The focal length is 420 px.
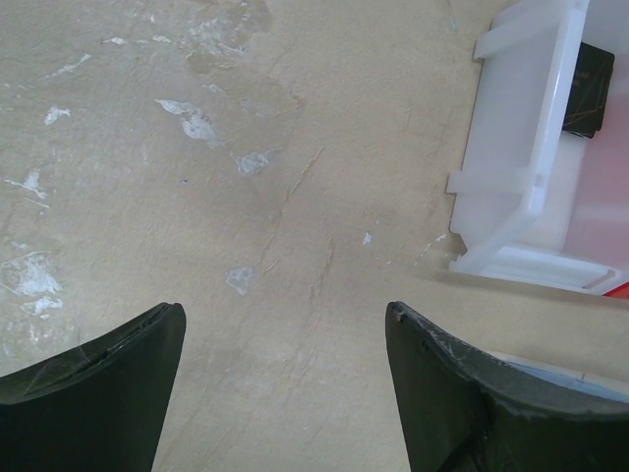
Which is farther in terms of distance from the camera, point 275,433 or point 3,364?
point 275,433

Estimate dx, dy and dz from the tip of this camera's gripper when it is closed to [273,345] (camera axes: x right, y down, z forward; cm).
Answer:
(-1.5, 4.3, 11.8)

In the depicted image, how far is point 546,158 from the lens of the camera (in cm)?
21.2

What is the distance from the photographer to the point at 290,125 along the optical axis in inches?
10.00

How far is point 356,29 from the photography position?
0.26 m

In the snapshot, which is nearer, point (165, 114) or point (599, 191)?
point (165, 114)

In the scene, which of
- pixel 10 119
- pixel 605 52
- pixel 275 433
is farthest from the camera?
pixel 605 52

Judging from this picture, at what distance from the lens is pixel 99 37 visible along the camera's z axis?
8.71 inches

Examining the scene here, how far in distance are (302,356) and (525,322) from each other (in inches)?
6.80

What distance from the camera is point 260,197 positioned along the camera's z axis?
0.25m

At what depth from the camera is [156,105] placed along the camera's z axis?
232 millimetres

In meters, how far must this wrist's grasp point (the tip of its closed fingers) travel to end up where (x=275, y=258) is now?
0.11

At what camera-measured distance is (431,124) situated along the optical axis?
0.28m

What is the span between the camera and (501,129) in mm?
251

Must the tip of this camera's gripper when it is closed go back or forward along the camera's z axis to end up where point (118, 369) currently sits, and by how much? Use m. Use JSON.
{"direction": "back", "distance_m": 0.055}

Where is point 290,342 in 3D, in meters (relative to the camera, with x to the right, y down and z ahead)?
(-0.016, 0.068, 0.268)

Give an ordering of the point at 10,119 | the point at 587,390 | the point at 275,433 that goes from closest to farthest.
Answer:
the point at 10,119, the point at 275,433, the point at 587,390

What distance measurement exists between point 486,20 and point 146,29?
0.21m

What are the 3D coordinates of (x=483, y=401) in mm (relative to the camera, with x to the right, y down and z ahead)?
(28, 28, 71)

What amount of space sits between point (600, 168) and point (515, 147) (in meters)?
0.11

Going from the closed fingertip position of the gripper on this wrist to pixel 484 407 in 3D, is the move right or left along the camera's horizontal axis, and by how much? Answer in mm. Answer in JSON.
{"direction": "right", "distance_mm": 39}

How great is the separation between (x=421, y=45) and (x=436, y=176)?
84 millimetres

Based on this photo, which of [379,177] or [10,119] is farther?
[379,177]

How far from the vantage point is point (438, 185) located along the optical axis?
0.937 feet

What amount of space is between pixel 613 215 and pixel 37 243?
35.6 cm

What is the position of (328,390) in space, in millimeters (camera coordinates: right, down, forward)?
(9, 103, 279)

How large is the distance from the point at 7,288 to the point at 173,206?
9.7 cm
